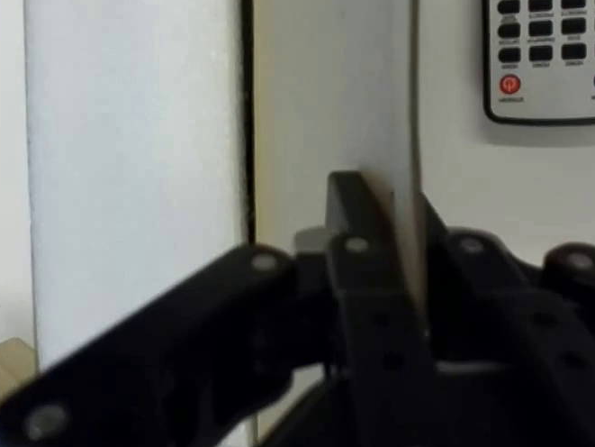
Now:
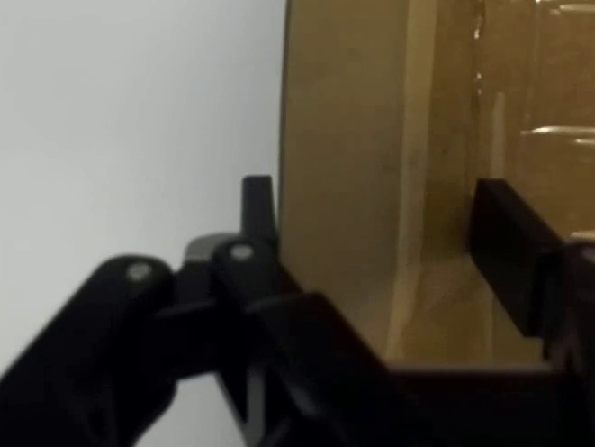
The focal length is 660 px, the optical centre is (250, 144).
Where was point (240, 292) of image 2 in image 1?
on the gripper
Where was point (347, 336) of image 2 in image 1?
on the gripper
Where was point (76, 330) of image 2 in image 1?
on the gripper
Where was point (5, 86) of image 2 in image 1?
out of view
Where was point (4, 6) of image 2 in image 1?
out of view
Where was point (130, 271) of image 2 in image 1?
on the gripper
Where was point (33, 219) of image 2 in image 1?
out of view
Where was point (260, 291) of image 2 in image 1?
on the gripper
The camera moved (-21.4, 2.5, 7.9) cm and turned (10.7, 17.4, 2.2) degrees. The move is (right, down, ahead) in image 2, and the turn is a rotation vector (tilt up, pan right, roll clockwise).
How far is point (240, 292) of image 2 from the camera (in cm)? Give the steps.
Match in image 1: it moves with the camera, so can't triangulate
Estimated depth ≈ 11.0 cm
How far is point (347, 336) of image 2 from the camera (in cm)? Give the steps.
Match in image 1: it moves with the camera, so can't triangulate
Estimated depth ≈ 9.4 cm
